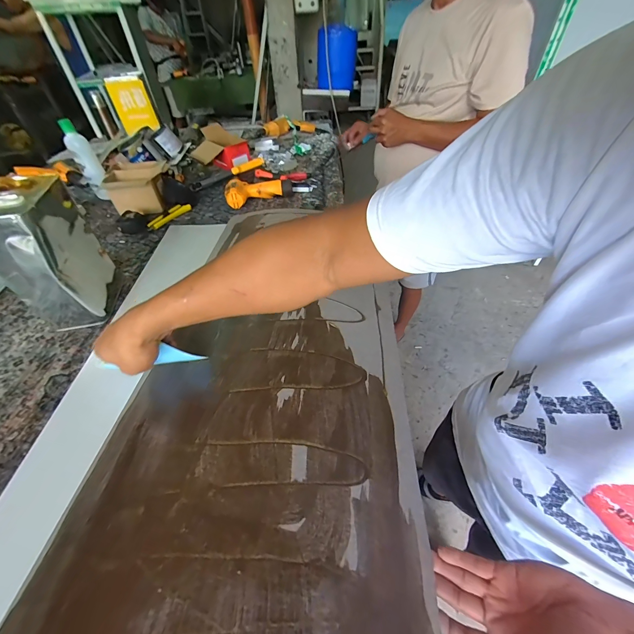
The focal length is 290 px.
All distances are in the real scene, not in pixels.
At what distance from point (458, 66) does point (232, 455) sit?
101.7 cm

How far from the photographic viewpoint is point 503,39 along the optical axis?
0.657 meters

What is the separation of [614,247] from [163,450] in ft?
1.511

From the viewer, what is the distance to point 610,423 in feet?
0.711

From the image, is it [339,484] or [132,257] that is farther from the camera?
[132,257]

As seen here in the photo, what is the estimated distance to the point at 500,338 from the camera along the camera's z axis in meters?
1.670

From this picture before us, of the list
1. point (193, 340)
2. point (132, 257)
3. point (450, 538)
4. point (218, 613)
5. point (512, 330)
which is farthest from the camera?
point (512, 330)

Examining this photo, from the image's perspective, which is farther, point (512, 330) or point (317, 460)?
point (512, 330)

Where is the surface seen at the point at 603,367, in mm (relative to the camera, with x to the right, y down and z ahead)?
(198, 35, 204)

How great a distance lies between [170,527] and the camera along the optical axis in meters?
0.303

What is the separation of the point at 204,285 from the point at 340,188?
2.547ft

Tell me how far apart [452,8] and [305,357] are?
0.938 m

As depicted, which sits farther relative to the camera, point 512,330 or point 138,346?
point 512,330

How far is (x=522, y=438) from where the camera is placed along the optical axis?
1.035 feet

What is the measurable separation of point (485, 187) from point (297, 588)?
1.201 ft

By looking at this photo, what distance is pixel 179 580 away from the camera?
273 millimetres

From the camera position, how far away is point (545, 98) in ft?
0.527

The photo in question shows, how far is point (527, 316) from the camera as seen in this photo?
1682 mm

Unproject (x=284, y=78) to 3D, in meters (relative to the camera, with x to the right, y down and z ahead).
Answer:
(-0.217, -1.592, 1.969)

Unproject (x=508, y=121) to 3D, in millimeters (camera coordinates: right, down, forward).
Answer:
(111, -114, 172)

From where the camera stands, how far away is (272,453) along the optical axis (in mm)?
352

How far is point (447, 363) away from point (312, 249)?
146.8 centimetres

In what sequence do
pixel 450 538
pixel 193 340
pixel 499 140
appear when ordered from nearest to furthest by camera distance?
1. pixel 499 140
2. pixel 193 340
3. pixel 450 538
